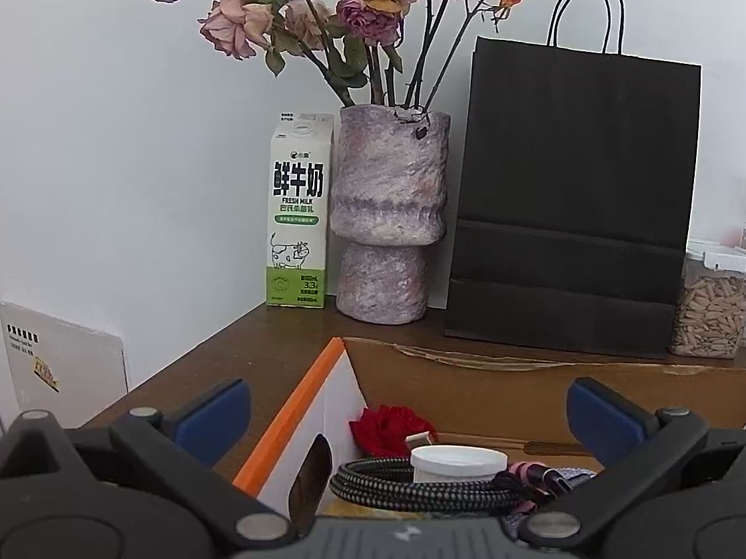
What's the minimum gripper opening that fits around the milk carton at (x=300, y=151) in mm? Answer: 69
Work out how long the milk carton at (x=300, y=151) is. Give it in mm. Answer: 232
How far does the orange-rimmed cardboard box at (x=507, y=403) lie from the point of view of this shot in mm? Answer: 322
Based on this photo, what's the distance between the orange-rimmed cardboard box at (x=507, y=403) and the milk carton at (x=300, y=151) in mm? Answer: 378
